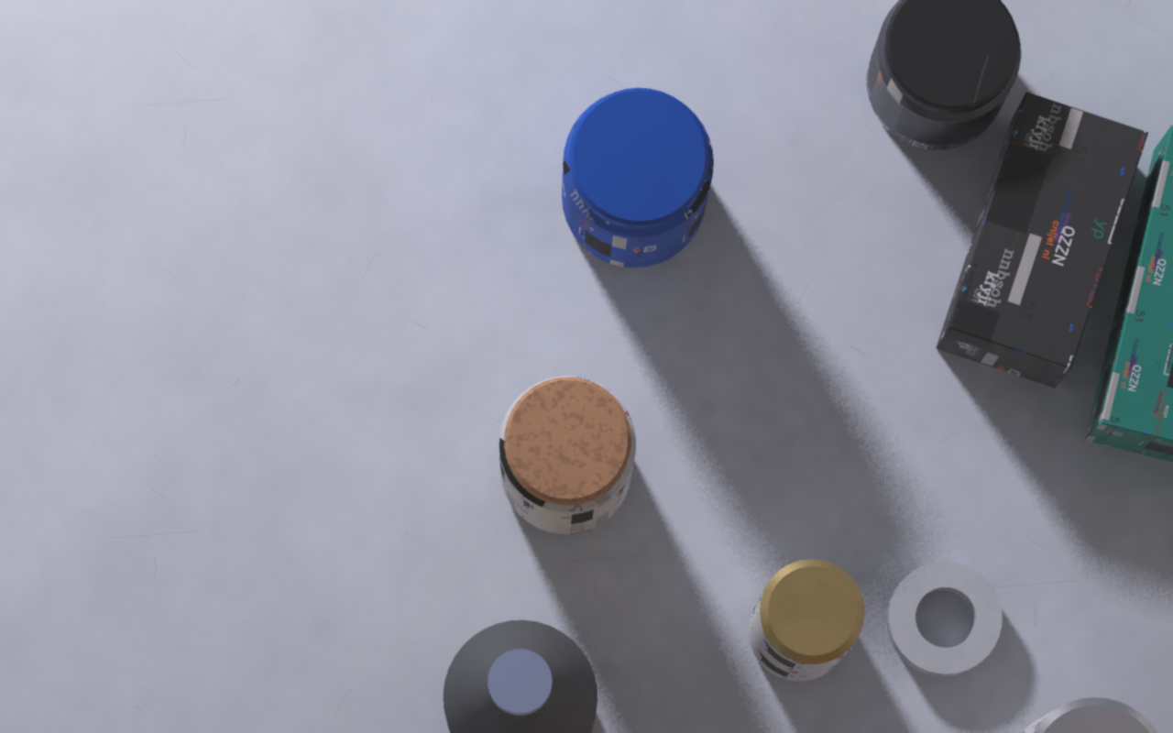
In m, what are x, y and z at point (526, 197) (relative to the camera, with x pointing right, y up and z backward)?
(-0.032, 0.091, -2.586)

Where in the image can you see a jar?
[566,454]

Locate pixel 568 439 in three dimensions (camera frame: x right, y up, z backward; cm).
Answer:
(-0.9, -3.7, -242.9)

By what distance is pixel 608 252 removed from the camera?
2542mm

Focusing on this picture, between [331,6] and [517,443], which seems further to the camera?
[331,6]

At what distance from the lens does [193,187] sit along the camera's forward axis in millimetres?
2584

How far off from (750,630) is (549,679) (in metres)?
0.292

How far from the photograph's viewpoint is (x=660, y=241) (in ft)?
8.201

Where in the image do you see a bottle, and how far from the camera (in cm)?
(520,683), 225.0 cm

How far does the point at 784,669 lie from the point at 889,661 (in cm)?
8.7

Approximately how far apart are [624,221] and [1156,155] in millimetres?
308

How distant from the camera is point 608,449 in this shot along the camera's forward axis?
7.968ft

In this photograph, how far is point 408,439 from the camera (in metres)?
2.567

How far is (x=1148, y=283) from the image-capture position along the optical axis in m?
2.508

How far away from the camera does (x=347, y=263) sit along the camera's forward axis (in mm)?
2580

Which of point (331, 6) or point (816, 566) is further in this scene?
point (331, 6)

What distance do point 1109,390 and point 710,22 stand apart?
301 millimetres

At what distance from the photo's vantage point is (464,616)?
2.555 metres
